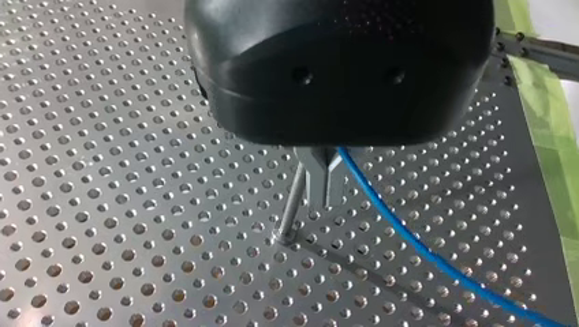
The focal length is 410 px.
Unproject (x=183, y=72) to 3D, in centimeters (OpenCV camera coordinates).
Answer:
(-10.2, -9.6, 38.5)

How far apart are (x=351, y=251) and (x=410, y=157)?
115 mm

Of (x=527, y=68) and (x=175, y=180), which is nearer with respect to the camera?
(x=175, y=180)

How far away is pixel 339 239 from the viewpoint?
0.31 m

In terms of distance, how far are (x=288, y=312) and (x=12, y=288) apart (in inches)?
6.80

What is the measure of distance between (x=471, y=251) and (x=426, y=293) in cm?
5.7

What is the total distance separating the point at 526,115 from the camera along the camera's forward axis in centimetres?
42.8

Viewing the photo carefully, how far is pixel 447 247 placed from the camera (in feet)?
1.06

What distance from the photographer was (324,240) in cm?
31.0

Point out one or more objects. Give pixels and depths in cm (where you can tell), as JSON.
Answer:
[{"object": "blue cable", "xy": [410, 239]}, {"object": "upright post", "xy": [294, 205], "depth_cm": 26.8}]

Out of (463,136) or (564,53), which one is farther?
(564,53)

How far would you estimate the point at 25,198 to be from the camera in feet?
0.95

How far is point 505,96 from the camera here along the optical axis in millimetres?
440

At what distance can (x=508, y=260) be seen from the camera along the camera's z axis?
326mm

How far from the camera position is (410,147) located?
14.81 inches

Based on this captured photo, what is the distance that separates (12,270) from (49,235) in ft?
0.10

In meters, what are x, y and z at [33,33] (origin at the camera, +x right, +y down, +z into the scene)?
(-0.239, -0.131, 0.380)

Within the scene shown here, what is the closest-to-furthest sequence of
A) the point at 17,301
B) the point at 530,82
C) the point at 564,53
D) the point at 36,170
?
the point at 17,301 < the point at 36,170 < the point at 530,82 < the point at 564,53
